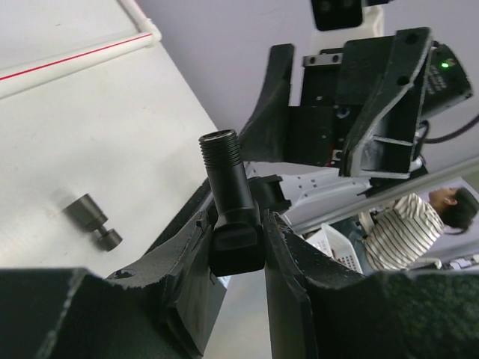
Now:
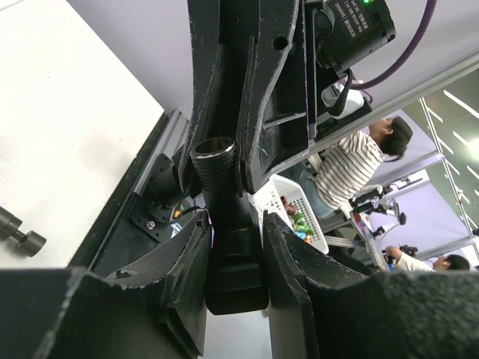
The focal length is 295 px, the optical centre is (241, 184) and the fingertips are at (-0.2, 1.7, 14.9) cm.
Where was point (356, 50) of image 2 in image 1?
[434, 104]
